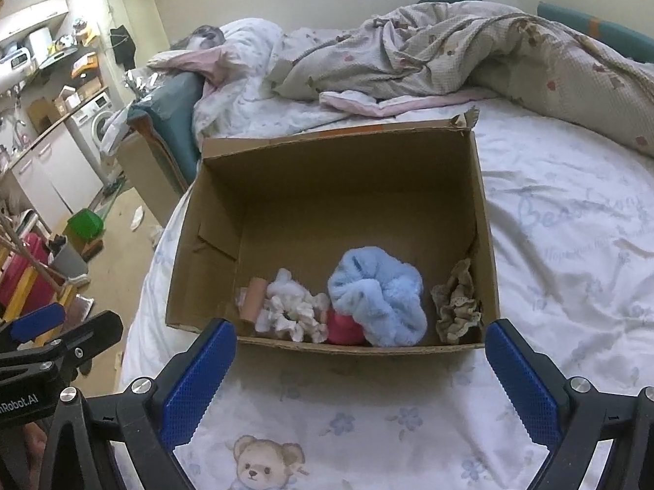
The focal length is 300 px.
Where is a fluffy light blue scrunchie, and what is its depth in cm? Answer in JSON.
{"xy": [375, 294], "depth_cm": 22.9}
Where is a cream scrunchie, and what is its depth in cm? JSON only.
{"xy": [292, 314], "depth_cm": 27.9}
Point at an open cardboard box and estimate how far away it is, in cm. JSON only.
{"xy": [478, 211], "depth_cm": 23.1}
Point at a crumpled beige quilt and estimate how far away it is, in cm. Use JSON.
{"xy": [512, 49], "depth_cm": 53.0}
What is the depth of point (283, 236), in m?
0.359
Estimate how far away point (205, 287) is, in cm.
29.5
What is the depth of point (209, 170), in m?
0.305
